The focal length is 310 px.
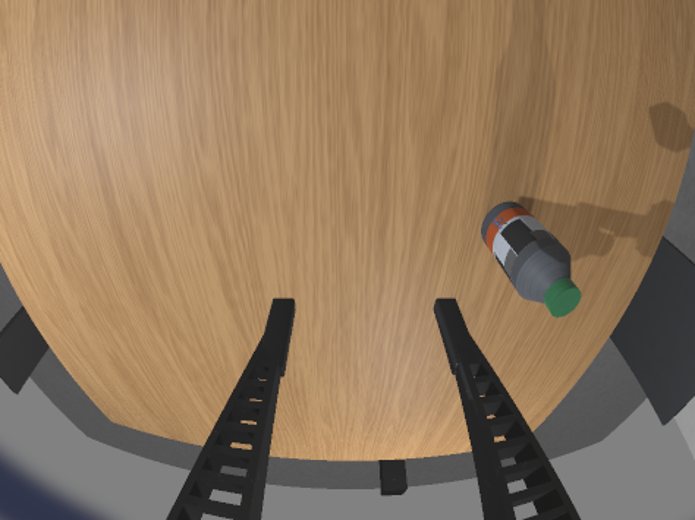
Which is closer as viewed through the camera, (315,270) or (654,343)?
(315,270)

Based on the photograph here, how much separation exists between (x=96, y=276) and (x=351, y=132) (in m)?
0.392

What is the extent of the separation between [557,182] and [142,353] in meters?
0.635

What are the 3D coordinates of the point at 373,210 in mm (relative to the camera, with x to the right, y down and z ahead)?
(25, -48, 299)

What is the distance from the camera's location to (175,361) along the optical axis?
1.435 ft

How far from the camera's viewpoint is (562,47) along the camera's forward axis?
0.201m

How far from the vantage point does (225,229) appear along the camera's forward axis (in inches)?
12.13

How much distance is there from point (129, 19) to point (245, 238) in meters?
0.260

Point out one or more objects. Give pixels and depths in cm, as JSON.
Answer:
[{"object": "bottle", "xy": [531, 258], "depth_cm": 22.4}]

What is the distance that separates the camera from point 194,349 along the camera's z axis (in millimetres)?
417

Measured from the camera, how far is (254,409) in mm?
85

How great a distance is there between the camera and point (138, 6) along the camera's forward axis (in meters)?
0.174

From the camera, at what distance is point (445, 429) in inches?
22.24

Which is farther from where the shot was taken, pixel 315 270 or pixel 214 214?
pixel 315 270

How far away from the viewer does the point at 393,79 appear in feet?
0.758

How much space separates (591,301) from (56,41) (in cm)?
77.4

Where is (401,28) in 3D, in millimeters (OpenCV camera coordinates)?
(46, -188, 206)
